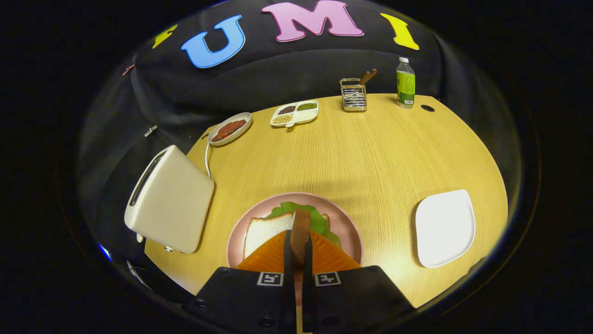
The depth at the bottle near <405, 82> is 11.6 in.
The depth at the spot at pixel <395, 212> is 7.8 in.
The depth at the pink plate near <238, 237> is 7.8 in.
The depth at the spot at pixel <198, 232> is 9.0 in.
The depth at the wooden table near <370, 153> is 11.4 in.
